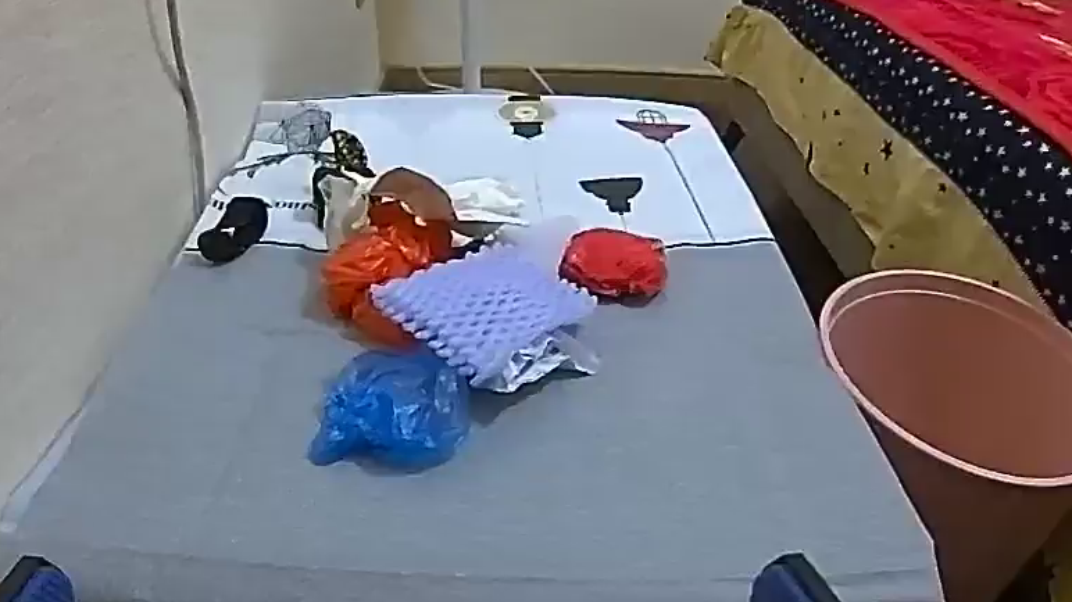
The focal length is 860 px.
Locate a pink bin and estimate the distance from the camera (meters).
(972, 418), 0.609 m
Locate a crumpled blue bag and estimate the distance from the camera (meters).
(392, 411), 0.446 m
Check whether the camera can see a red bag.
yes
